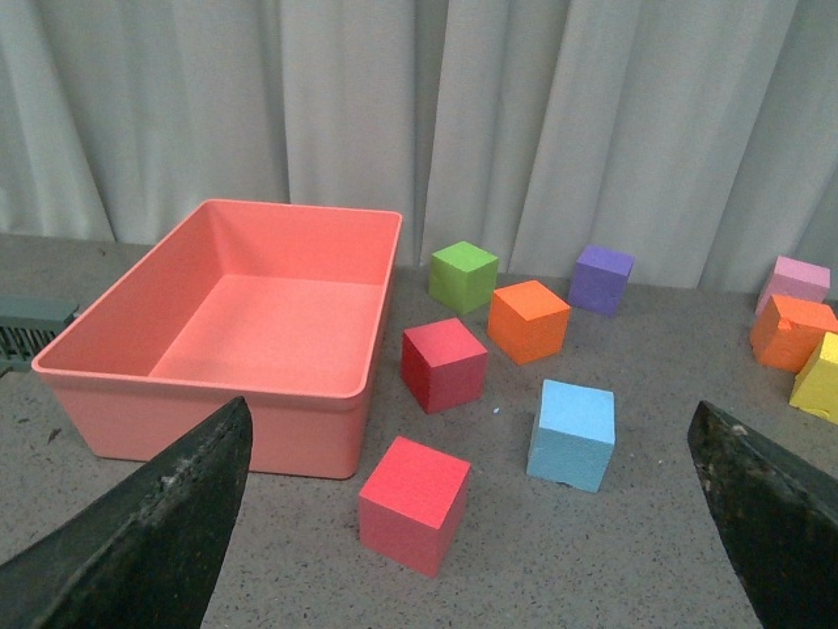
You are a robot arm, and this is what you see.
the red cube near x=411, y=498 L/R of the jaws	Left.
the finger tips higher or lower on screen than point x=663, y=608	Higher.
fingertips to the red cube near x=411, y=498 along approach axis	16.0 centimeters.
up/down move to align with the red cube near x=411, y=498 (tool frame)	Down: 20.5 centimeters.
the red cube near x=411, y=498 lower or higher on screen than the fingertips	Lower.
